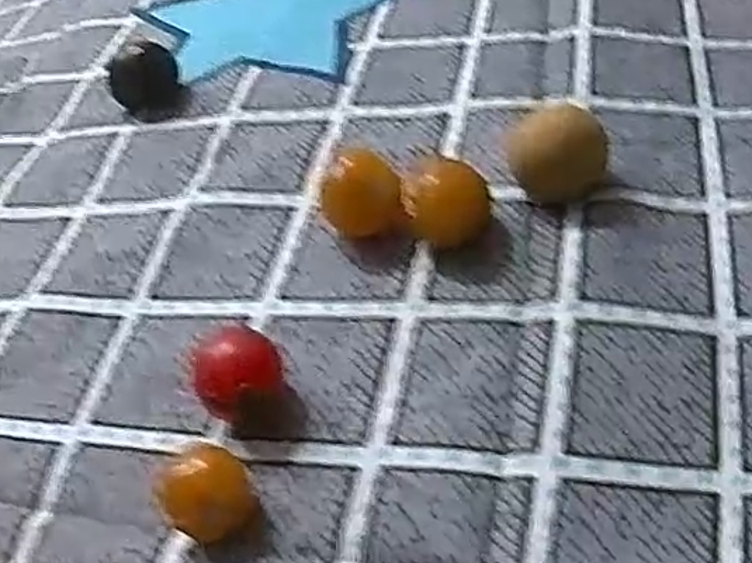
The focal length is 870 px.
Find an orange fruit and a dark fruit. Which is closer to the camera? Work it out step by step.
Orange fruit: pixel (207, 492), depth ~ 17.9 cm
Dark fruit: pixel (142, 73), depth ~ 29.0 cm
Comparison: 17.9 < 29.0
Closer to the camera: orange fruit
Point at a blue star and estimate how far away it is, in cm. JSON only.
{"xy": [273, 13], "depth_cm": 32.5}
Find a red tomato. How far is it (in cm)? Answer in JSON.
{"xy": [238, 371], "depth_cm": 19.3}
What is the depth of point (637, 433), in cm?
17.8
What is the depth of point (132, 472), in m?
0.20
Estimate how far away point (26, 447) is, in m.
0.21
